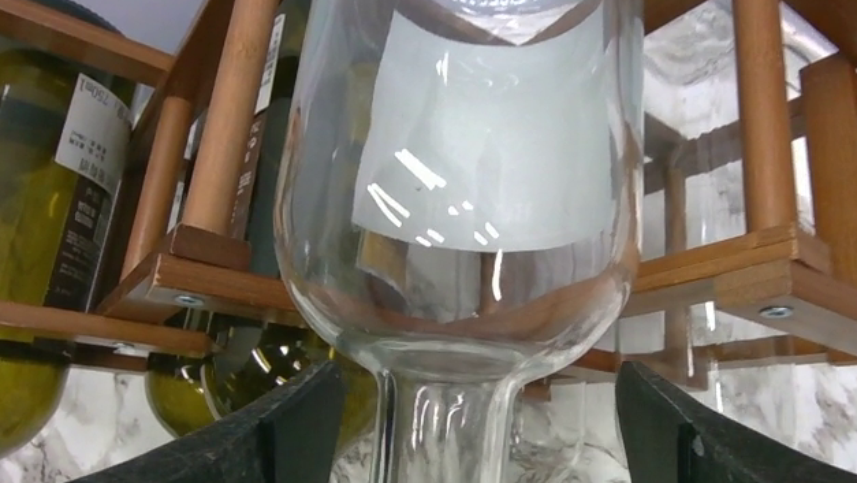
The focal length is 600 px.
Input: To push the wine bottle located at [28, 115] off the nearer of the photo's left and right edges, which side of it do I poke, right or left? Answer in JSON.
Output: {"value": "right"}
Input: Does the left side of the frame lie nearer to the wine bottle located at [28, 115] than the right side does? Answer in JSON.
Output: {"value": "yes"}
